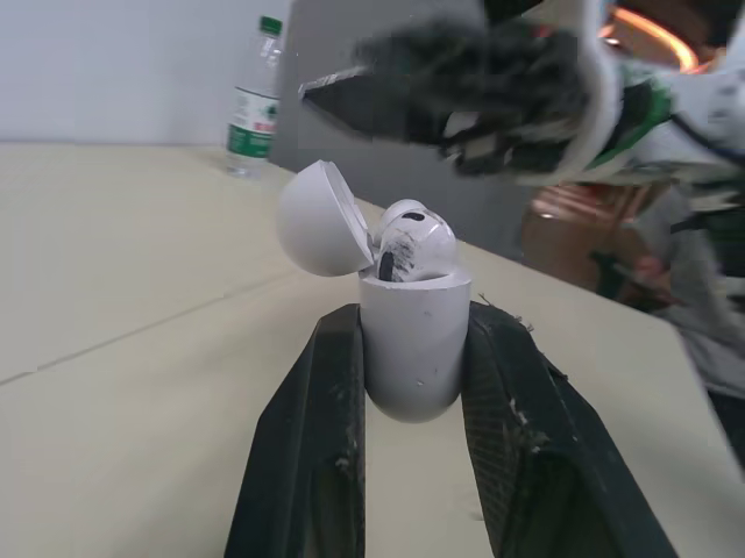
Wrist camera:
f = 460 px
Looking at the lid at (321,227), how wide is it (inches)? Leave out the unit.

0.6

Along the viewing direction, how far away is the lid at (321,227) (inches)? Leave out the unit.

3.2

